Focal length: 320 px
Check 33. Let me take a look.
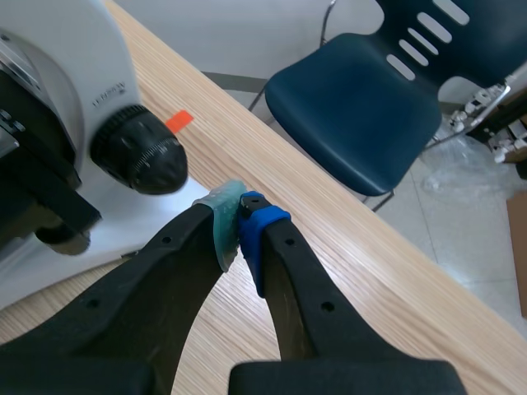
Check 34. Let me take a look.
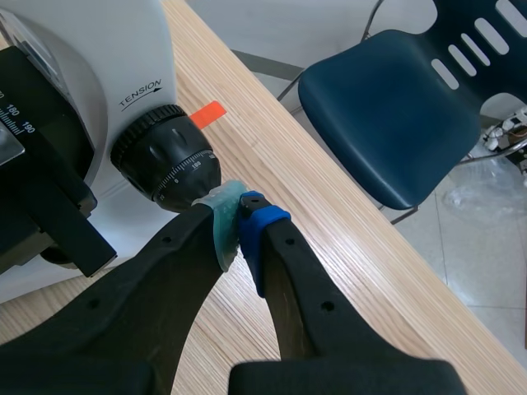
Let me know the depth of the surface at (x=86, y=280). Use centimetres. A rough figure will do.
28
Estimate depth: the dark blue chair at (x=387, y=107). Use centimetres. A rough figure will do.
84
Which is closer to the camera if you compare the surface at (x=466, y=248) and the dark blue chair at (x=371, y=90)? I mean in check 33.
dark blue chair at (x=371, y=90)
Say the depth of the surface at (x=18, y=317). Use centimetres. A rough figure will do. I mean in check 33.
28
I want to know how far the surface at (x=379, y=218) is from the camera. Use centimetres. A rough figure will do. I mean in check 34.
39
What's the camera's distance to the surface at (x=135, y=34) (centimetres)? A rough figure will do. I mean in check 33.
43
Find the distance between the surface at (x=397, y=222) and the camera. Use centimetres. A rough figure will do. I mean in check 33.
133
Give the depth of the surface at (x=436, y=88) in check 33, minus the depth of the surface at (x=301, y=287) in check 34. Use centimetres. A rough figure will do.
93
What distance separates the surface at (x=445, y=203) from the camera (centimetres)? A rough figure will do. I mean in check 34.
137
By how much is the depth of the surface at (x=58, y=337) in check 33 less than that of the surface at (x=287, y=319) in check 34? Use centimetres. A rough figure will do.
2
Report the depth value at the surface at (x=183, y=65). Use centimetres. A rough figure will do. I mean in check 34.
37
